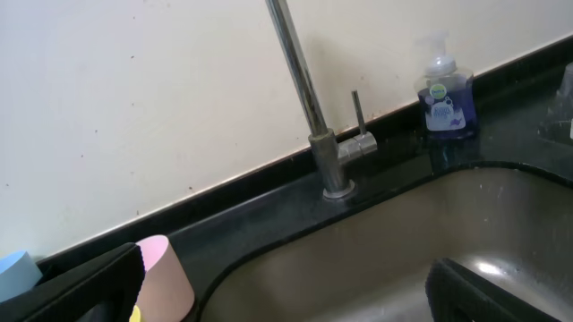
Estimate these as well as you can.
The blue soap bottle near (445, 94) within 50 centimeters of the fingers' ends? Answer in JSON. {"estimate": true}
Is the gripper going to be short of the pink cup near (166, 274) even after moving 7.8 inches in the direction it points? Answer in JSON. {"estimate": false}
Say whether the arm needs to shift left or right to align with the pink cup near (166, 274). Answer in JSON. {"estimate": "left"}
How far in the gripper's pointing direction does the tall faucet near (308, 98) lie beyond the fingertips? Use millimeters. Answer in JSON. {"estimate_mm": 259}
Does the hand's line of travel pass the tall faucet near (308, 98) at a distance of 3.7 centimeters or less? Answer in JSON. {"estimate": false}
